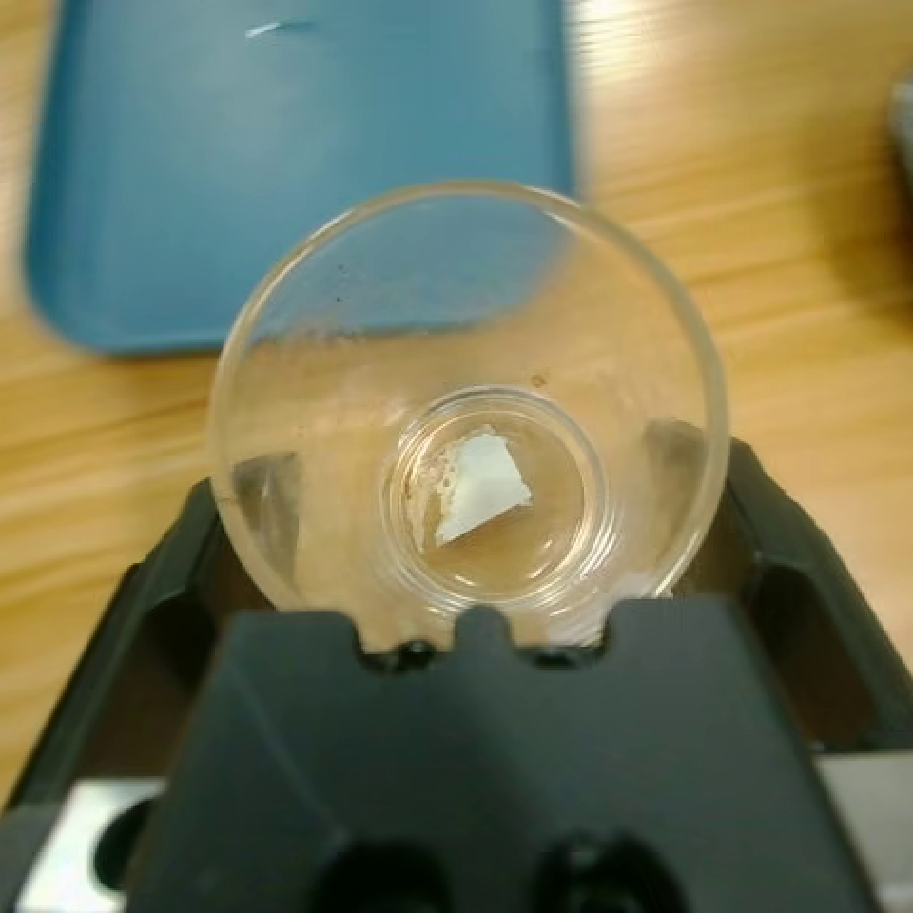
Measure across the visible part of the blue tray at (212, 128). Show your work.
Actual size ≈ 16.8 cm
Opposite edges: (35, 176), (573, 176)
Apparent size = 573 - 35 = 538 px
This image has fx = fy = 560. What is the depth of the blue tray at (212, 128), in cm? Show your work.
Depth = focal length · actual size / apparent size = 560 · 16.8 / 538 = 17.5 cm
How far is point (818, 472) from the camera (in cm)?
15.7
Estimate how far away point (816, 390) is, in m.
0.160
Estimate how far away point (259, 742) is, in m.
0.048
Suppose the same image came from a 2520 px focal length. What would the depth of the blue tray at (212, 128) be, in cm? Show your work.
Depth = focal length · actual size / apparent size = 2520 · 16.8 / 538 = 78.7 cm
